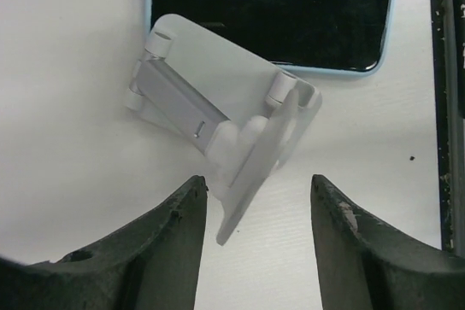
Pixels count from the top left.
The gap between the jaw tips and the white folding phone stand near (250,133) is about 2cm.
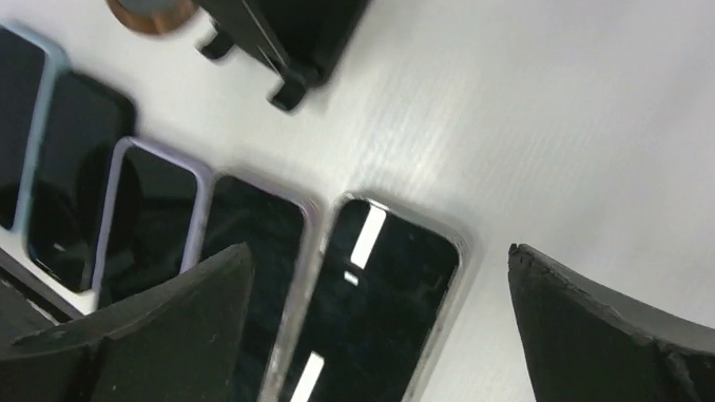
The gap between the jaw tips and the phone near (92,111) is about 26cm.
